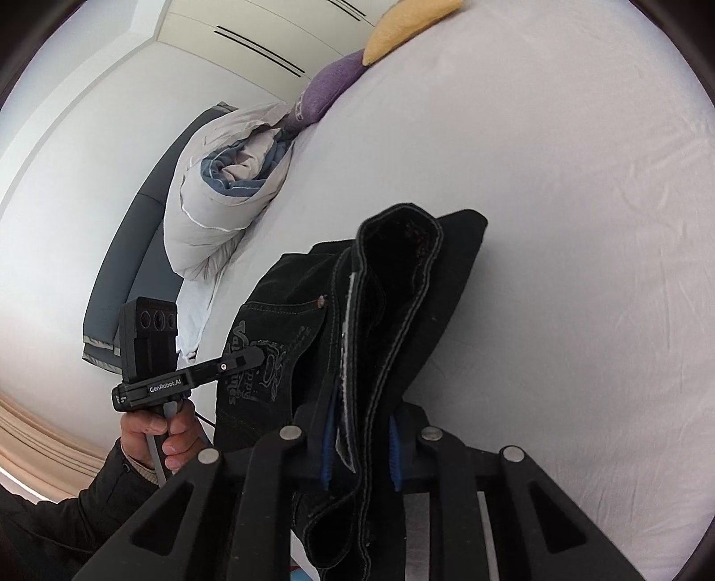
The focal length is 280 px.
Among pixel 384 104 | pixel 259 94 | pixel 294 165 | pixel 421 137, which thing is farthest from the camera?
pixel 259 94

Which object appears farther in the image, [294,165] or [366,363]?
[294,165]

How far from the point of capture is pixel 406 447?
76 millimetres

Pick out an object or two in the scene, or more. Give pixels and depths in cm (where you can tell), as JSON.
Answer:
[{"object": "yellow cushion", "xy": [402, 22]}, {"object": "purple cushion", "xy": [325, 90], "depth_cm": 73.6}, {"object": "rolled grey-and-blue duvet", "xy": [223, 188], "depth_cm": 63.1}]

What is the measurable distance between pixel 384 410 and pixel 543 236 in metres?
0.123

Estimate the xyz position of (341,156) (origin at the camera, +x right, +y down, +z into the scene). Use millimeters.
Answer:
(-36, -258, 428)

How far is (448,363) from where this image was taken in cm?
14.6

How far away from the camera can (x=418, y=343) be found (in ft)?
0.349

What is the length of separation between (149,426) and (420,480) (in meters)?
0.236

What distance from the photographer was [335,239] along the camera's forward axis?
1.047ft

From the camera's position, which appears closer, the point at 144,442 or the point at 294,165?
the point at 144,442

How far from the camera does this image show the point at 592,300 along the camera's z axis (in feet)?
0.308

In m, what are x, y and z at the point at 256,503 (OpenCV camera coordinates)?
(-0.024, 0.046, 0.048)

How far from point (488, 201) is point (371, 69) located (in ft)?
2.818

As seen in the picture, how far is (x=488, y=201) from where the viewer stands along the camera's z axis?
0.532 feet

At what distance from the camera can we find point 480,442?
0.114 metres

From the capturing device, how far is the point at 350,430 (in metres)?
0.093

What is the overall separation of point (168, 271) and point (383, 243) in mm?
1690
